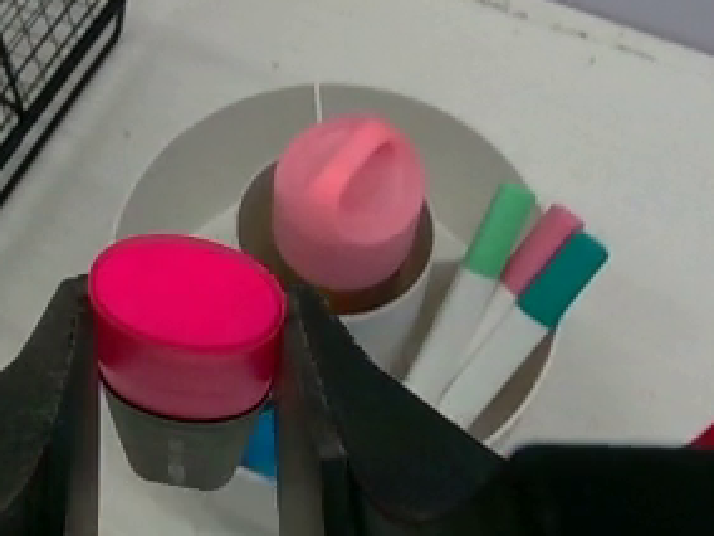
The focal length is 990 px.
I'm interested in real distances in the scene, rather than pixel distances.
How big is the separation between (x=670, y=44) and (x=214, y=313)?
0.425 meters

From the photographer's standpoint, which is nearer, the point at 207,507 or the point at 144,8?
the point at 207,507

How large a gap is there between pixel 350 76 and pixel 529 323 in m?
0.198

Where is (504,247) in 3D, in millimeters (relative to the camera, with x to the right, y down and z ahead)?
(44, -7, 317)

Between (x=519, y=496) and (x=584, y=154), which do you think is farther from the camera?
(x=584, y=154)

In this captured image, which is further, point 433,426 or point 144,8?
point 144,8

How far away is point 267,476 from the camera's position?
0.294 meters

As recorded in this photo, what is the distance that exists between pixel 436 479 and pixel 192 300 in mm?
51

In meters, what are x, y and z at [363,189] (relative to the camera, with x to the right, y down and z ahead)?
(0.001, -0.021, 0.264)

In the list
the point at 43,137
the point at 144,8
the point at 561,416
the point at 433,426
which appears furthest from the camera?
the point at 144,8

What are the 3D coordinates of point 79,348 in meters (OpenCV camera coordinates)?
(-0.033, 0.010, 0.115)

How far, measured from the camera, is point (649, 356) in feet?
1.385

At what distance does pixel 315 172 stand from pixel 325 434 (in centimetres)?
17.8

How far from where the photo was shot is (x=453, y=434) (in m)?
0.095

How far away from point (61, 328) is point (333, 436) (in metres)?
0.047

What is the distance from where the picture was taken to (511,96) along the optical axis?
476 mm

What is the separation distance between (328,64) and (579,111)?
0.391 ft

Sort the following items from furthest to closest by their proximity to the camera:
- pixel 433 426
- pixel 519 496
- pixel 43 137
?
pixel 43 137, pixel 433 426, pixel 519 496

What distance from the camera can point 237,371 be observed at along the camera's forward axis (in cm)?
12.3

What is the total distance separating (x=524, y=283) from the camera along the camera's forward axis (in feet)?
1.050

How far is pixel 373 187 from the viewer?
0.872ft

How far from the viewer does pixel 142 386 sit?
12.4 cm

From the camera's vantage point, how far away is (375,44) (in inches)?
19.14
